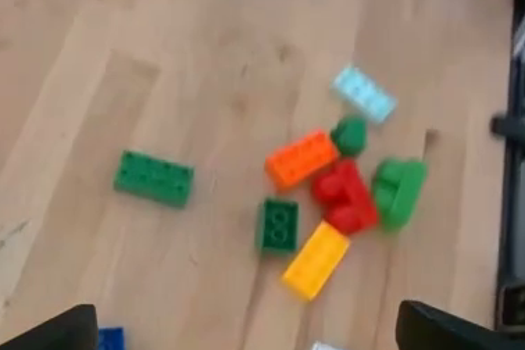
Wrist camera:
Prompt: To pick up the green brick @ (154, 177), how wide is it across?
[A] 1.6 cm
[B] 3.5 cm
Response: B

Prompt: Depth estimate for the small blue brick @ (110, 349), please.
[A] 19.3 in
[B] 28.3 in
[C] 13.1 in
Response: C

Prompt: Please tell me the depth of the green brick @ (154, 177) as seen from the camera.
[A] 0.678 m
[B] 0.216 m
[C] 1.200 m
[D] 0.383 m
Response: D

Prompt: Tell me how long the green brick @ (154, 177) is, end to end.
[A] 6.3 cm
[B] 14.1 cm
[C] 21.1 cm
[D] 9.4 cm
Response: A

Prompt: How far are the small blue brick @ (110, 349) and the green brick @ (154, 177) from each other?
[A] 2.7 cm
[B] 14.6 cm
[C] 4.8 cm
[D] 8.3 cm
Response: B

